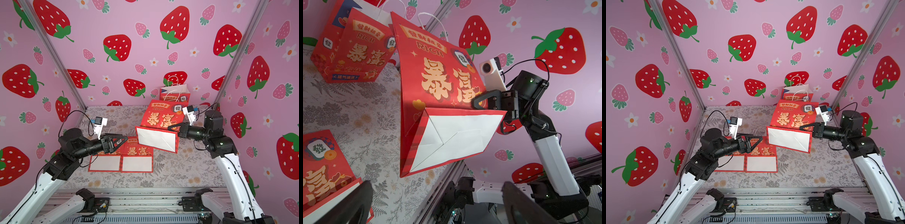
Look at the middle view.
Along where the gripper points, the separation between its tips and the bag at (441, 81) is 15.6 cm.
